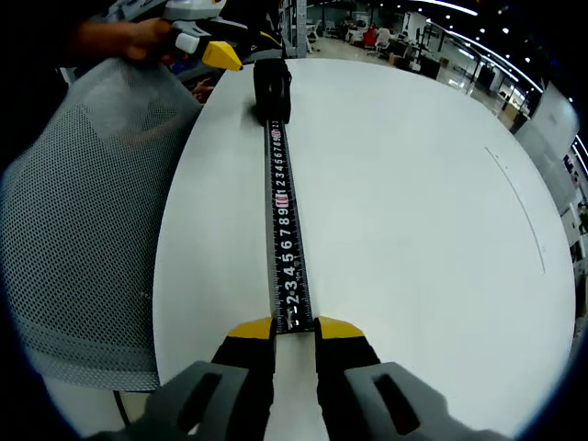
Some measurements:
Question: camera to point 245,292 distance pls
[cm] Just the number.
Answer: 13.8

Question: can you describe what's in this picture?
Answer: a gripper with yellow tips reaches over a white tabletop, holding the end of a black tape measure with white numbers. there's grey mesh along the left side, and someone's hand is near another yellow-tipped device at the top left. behind it is a big room with desks, chairs and bright strip lights on a dark ceiling.

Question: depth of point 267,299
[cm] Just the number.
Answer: 13.5

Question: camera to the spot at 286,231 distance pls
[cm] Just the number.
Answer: 14.3

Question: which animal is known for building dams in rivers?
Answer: the beaver

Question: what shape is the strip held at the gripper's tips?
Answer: long, thin and straight

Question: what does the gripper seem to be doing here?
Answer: pulling out a tape measure

